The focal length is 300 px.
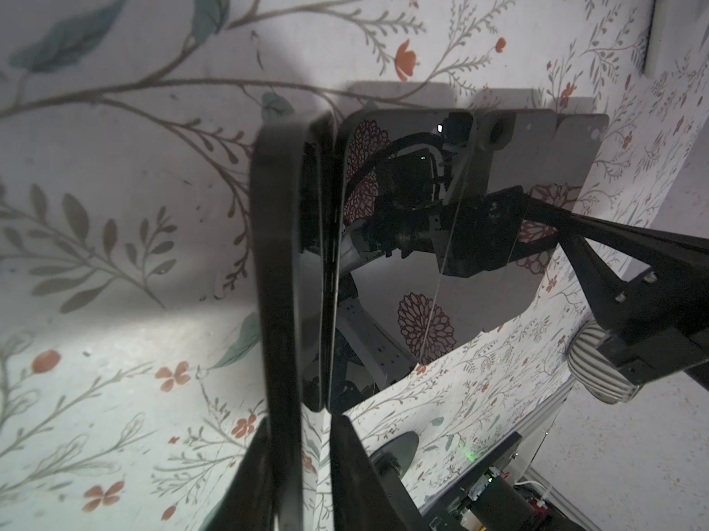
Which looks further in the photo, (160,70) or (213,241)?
(213,241)

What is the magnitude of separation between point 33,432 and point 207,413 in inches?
2.23

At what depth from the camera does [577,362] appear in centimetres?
47.1

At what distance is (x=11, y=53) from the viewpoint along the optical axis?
0.051 m

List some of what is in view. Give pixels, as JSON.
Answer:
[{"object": "phone", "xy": [276, 275]}]

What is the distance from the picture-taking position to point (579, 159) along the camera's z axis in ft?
0.721

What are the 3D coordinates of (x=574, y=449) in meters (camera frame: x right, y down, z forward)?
(0.432, 0.345, 0.678)

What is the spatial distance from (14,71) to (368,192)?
101mm

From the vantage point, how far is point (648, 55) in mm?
245

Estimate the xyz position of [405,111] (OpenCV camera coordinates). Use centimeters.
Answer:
(1.7, -5.3, 11.2)

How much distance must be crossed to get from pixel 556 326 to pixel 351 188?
0.396m

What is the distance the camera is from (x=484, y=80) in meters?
0.148

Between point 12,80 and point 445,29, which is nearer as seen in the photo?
point 12,80

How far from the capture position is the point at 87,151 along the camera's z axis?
6.5cm

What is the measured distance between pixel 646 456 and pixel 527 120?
0.692m

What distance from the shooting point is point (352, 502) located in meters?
0.063

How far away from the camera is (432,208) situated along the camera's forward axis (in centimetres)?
14.5

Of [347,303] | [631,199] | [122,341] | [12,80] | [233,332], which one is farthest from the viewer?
[631,199]
